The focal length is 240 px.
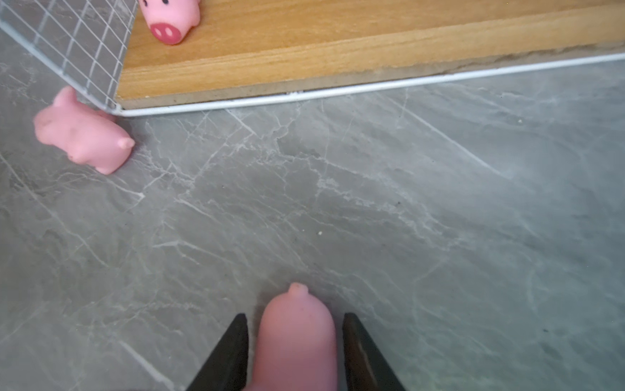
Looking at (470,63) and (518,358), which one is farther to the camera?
(470,63)

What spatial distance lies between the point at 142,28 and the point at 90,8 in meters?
0.083

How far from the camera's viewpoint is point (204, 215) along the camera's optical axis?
0.399ft

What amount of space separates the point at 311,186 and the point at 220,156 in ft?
0.177

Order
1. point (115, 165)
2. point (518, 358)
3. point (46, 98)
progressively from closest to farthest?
point (518, 358)
point (115, 165)
point (46, 98)

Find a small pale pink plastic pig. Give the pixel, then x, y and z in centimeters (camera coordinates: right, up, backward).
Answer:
(295, 351), at (-0.6, -5.1, -8.5)

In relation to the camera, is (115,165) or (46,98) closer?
(115,165)

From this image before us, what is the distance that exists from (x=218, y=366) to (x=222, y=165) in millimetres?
90

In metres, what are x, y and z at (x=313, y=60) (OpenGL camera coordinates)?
(0.000, 0.070, -0.130)

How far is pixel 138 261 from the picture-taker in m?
0.116

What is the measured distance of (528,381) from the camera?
9.8 cm

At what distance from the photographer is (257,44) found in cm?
13.6

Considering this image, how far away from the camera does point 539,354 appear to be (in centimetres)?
10.1

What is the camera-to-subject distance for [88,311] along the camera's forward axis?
110 millimetres

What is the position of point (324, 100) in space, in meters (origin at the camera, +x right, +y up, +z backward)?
(0.007, 0.052, -0.139)

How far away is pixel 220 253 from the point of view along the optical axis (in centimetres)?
11.6

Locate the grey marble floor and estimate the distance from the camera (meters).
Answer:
(442,222), 0.116 meters

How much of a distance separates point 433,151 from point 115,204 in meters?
0.173

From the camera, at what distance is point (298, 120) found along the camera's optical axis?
0.135m
